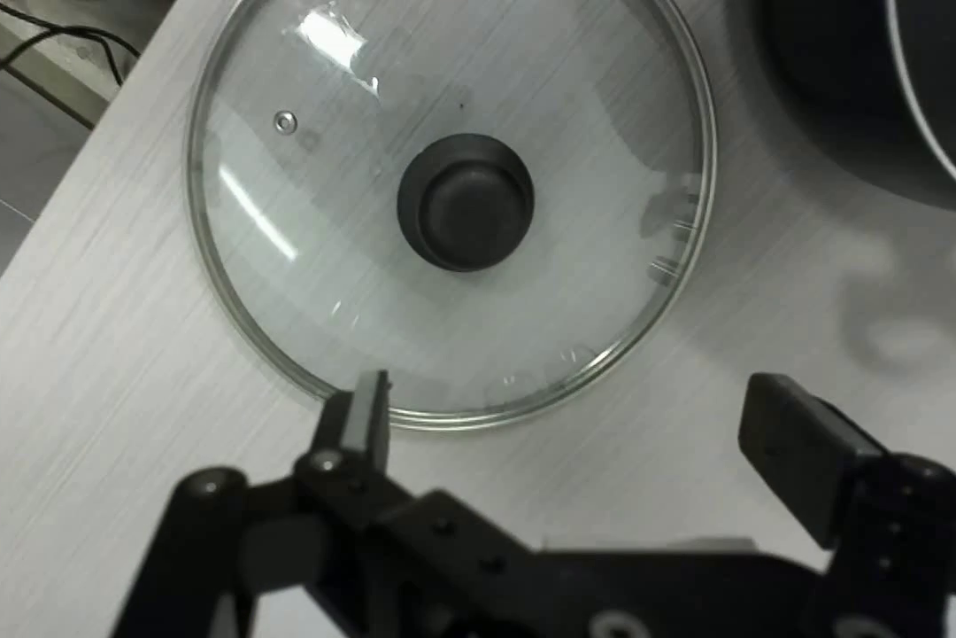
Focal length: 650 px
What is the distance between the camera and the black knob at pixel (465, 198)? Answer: Roughly 25.5 cm from the viewpoint.
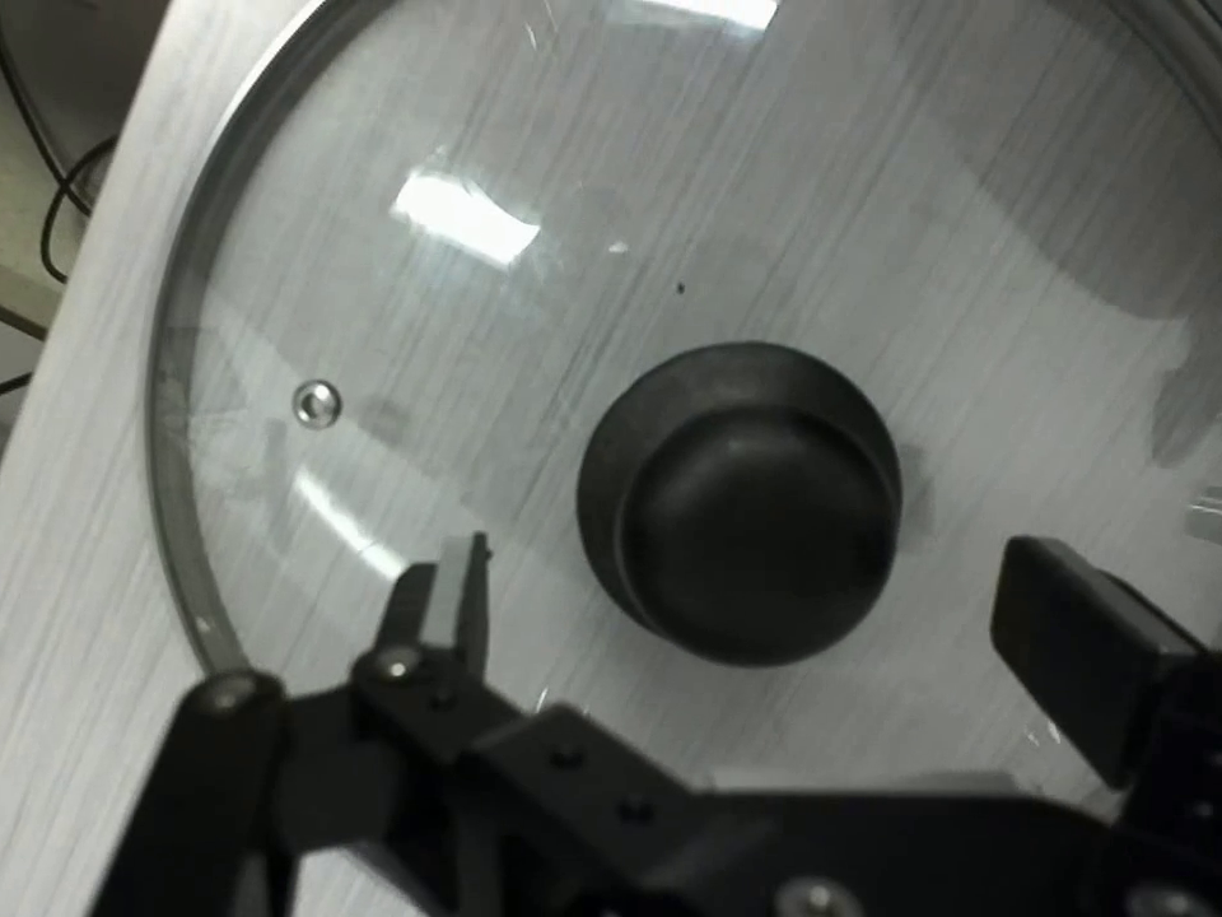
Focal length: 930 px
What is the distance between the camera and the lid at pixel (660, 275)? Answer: Roughly 19.7 cm from the viewpoint.
